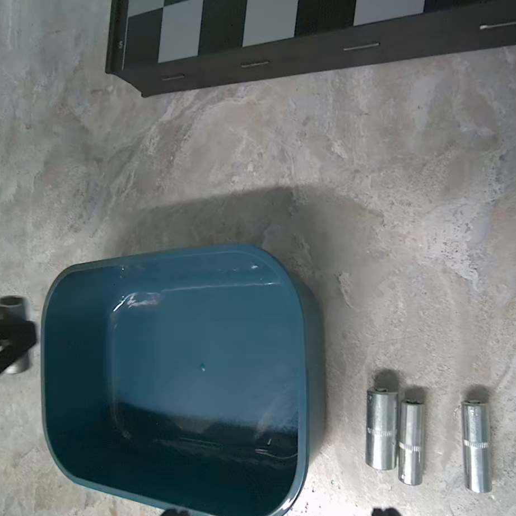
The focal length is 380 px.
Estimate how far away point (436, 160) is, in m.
0.234
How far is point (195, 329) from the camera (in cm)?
31.5
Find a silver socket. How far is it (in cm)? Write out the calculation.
Location: (381, 419)
Edges: (380, 469), (382, 389)
Apparent size = √((382 - 380)² + (469 - 389)²) = 80 px
Actual size ≈ 4.8 cm
Depth = focal length × actual size / apparent size = 380 × 4.8 / 80 = 22.8 cm
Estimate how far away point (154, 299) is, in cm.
33.4
